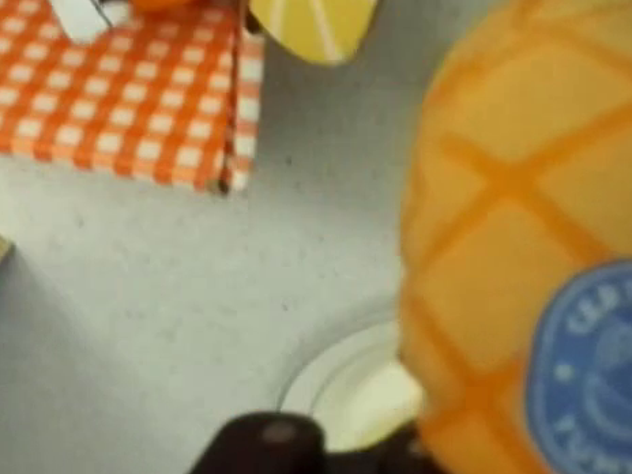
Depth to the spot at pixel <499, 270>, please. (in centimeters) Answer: 11.1 cm
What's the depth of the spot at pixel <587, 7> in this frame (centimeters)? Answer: 11.9 cm
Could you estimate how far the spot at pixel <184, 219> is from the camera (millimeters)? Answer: 399 mm
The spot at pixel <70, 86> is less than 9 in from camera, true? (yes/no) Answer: no
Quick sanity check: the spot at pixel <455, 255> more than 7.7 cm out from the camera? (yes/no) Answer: yes
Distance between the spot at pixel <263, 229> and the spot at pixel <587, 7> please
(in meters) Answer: 0.281 m
